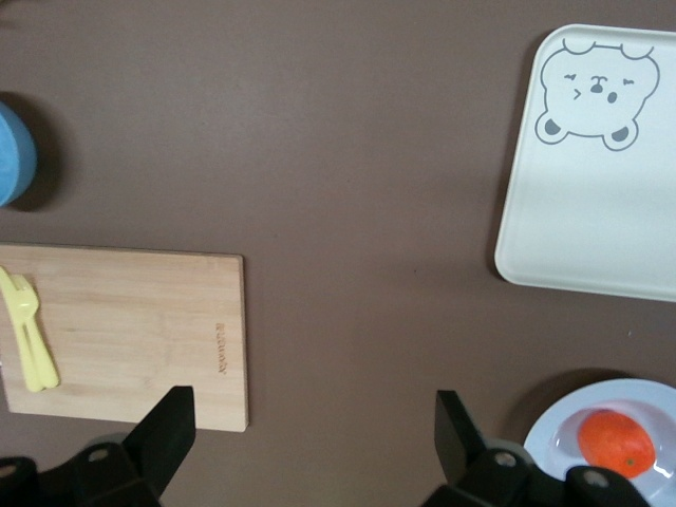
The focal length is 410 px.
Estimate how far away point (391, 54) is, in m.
0.419
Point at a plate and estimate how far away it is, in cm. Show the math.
Position in the image: (587, 226)
Opposite edges: (584, 290), (608, 27)
Apparent size = √((608 − 584)² + (290 − 27)²) = 264 px
Actual size ≈ 27.2 cm
Distance = focal length × actual size / apparent size = 410 × 27.2 / 264 = 42.2 cm
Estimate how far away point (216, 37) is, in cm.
42.5
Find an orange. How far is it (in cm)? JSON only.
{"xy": [614, 443], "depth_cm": 47.5}
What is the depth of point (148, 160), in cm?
46.4
